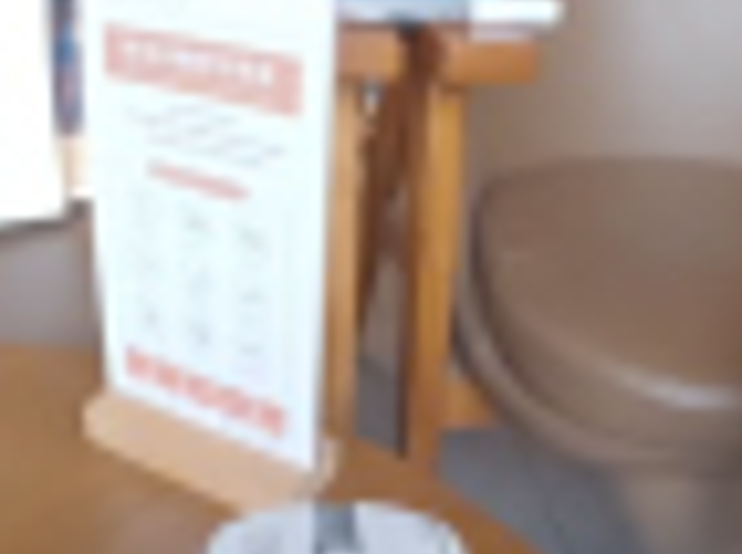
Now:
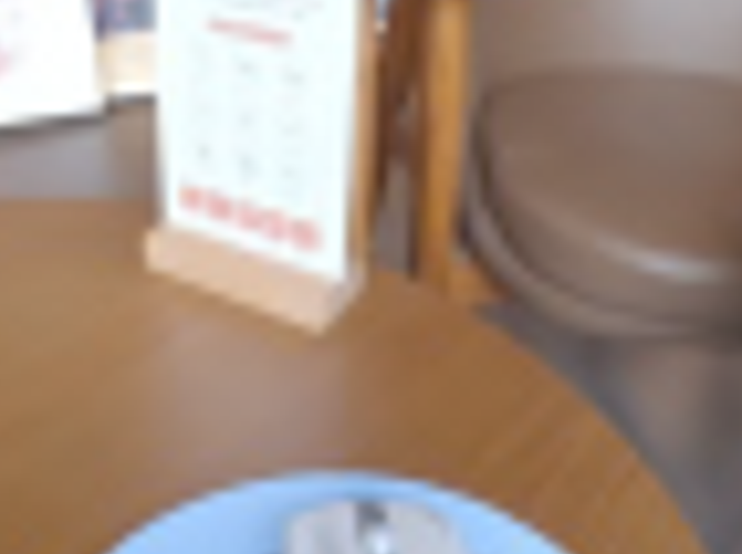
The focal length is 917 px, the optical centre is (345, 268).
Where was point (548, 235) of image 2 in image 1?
[552, 358]
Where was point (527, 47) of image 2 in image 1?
[528, 138]
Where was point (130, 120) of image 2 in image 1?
[96, 226]
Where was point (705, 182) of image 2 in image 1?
[721, 291]
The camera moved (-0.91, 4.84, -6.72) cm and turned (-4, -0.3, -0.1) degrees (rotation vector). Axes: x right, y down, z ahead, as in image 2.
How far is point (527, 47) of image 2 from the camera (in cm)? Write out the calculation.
In image 1: (528, 138)
Lens distortion: too large to triangulate
Depth by eye ≈ 100.4 cm
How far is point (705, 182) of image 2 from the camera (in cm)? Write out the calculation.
In image 1: (721, 291)
Lens distortion: too large to triangulate
Depth by eye ≈ 79.8 cm
